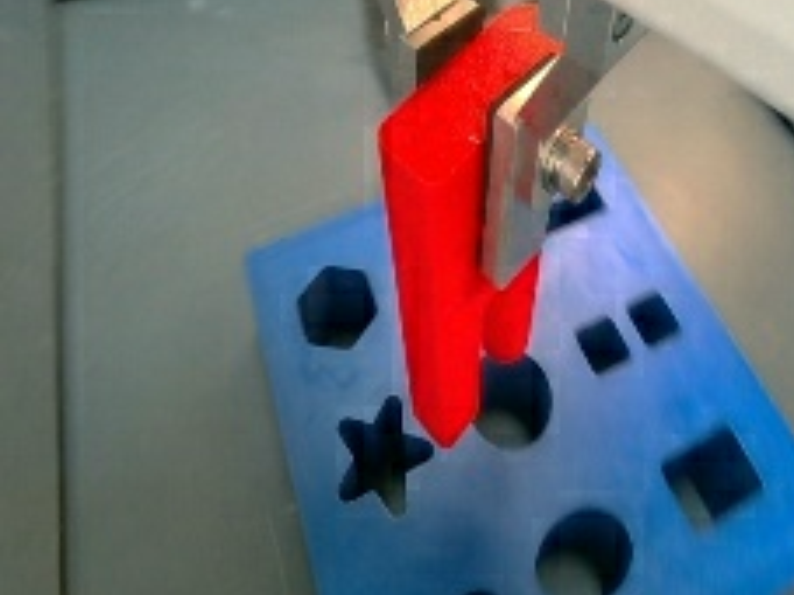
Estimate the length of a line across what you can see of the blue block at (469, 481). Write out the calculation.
Physical size ≈ 22.9 cm
Edge pixels: (307, 534), (759, 387)
Size in the image = √((759 - 307)² + (534 - 387)²) = 475 px
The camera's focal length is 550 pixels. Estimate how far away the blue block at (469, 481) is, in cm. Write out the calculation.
Distance from the camera = focal length × physical size / size in the image = 550 × 22.9 / 475 = 26.5 cm
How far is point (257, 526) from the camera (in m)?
0.292
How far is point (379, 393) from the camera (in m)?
0.272
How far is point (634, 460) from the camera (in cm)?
26.0
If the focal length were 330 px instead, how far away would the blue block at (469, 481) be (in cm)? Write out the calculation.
Distance from the camera = focal length × physical size / size in the image = 330 × 22.9 / 475 = 15.9 cm
